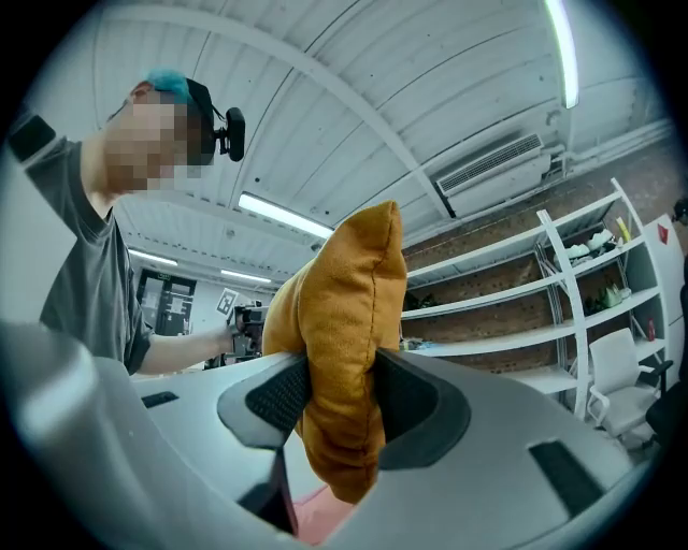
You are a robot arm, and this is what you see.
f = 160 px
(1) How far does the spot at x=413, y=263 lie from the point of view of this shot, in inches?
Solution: Maybe 89.6 inches.
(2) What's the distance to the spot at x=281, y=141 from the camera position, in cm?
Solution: It's roughly 113.7 centimeters from the lens.
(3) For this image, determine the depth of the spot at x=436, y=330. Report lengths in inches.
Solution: That's 71.0 inches.
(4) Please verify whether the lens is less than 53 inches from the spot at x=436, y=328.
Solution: nope
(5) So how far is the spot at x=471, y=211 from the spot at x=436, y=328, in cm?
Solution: roughly 151.0 centimeters
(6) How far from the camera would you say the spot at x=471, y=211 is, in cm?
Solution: Around 161.7 centimeters.
